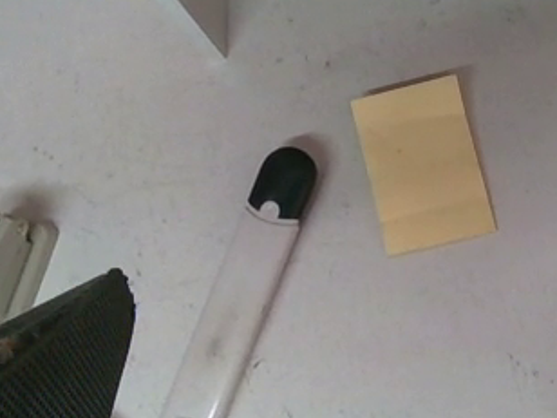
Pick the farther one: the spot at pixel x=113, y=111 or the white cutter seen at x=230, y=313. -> the spot at pixel x=113, y=111
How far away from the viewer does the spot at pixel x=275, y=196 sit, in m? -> about 0.331 m
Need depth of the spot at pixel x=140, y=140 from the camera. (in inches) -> about 15.0 in
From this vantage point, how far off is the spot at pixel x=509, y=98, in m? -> about 0.329 m
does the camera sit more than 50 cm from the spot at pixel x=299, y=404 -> no
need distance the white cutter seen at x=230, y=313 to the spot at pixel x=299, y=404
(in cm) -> about 5.1 cm
